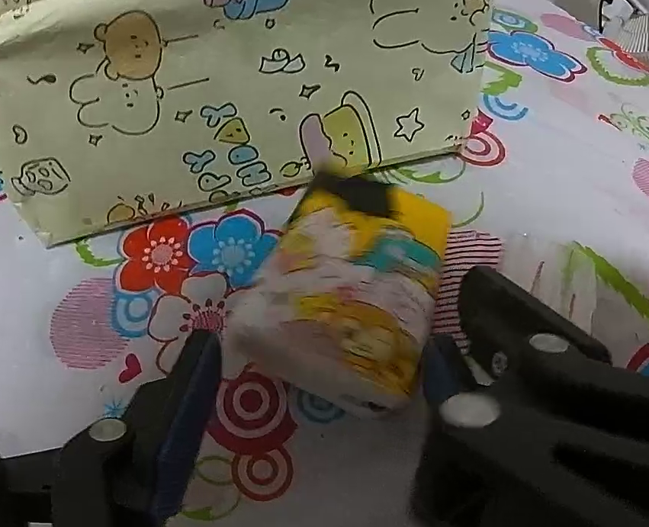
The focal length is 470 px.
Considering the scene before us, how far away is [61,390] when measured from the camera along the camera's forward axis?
0.438ft

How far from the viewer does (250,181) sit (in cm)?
17.8

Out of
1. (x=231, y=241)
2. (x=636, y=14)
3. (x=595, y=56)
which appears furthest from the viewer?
(x=636, y=14)

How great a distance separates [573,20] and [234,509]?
18.14 inches

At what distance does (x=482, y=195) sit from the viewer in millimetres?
194

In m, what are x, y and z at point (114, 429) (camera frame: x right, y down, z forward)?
(-0.035, 0.028, 0.069)

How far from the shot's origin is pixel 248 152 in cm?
16.6

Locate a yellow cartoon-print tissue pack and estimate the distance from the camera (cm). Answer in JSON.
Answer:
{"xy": [351, 297], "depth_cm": 12.1}

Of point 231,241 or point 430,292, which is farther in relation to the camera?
point 231,241

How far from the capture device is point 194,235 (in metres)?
0.177

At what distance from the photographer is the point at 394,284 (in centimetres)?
12.6

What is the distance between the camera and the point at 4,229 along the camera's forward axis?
179mm

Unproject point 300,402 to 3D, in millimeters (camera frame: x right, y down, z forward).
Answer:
(-7, 42, 136)

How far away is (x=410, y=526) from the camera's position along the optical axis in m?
0.111

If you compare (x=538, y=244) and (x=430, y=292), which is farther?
(x=538, y=244)

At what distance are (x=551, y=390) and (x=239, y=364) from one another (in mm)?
102

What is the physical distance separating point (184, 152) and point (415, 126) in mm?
93

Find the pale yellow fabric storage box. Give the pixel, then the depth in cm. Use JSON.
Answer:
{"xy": [229, 53], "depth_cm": 13.4}

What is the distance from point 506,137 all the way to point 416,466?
0.558 feet
